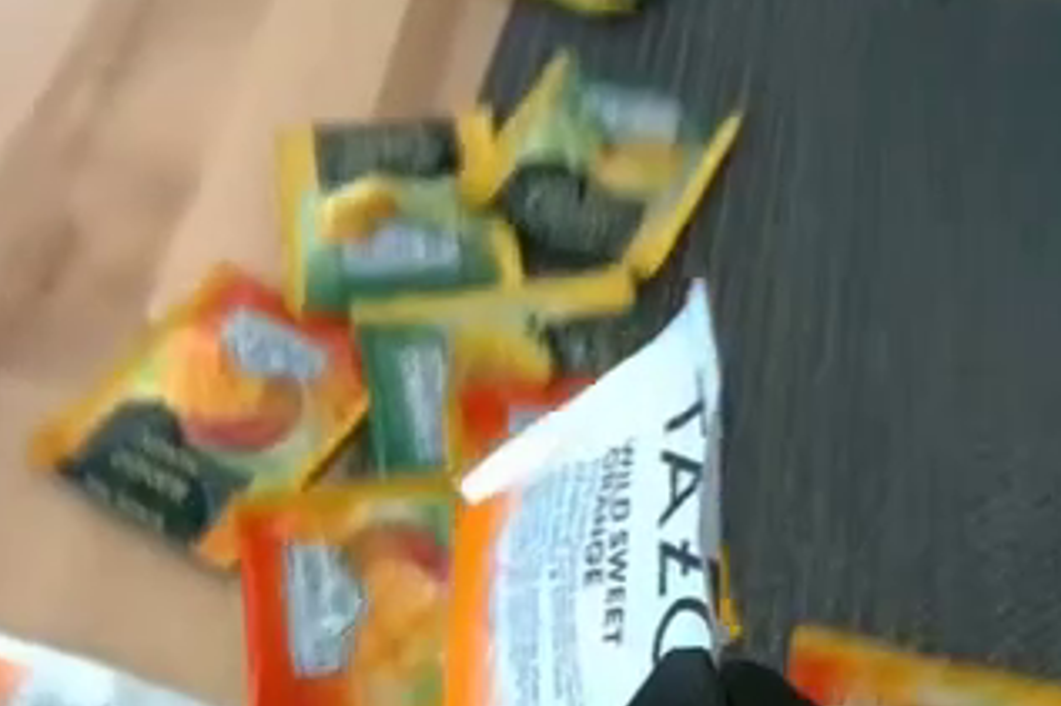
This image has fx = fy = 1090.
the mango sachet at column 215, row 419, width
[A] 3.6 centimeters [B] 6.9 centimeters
[B] 6.9 centimeters
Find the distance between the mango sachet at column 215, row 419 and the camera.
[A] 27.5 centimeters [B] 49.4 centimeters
[A] 27.5 centimeters
